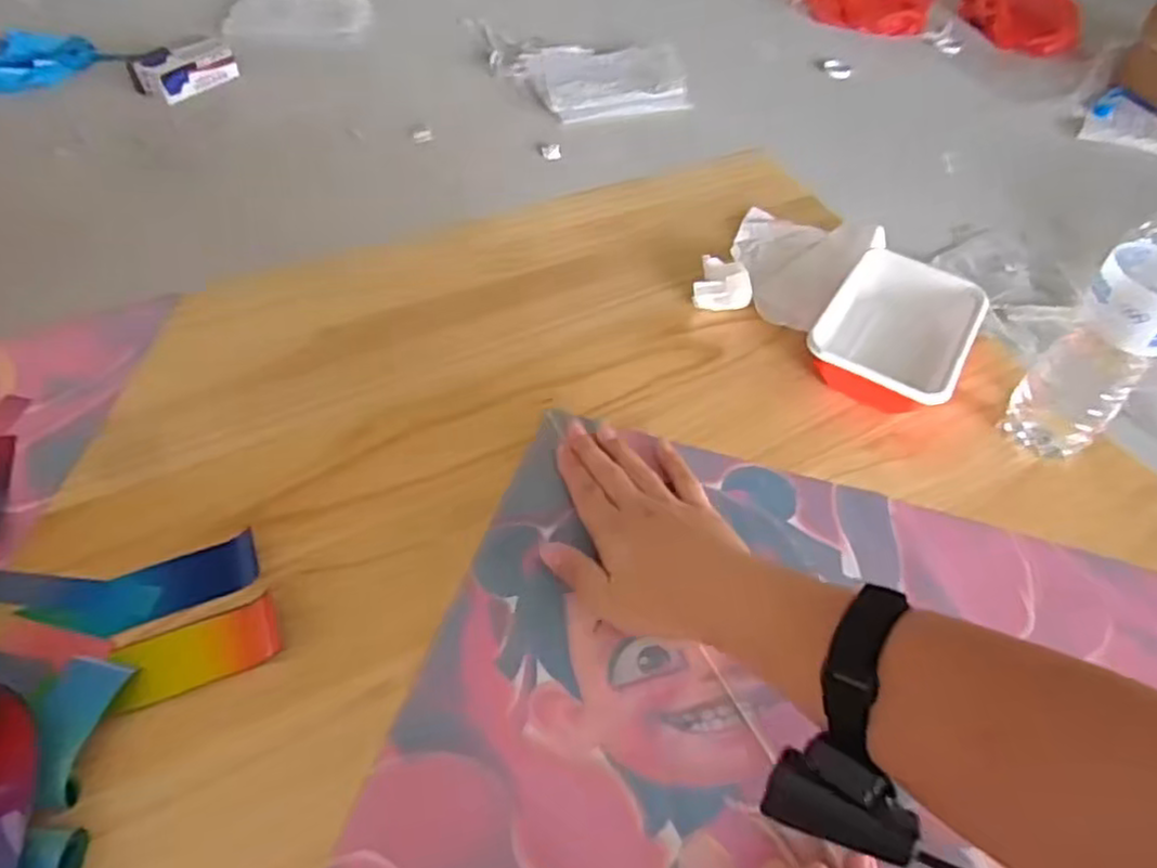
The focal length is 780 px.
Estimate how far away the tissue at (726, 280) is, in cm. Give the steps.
Opposite edges: (692, 287), (752, 287)
Actual span: about 5.5 cm
Span in pixels = 752 - 692 = 60 px
Depth = focal length * actual span / span in pixels = 780 * 5.5 / 60 = 71.5 cm
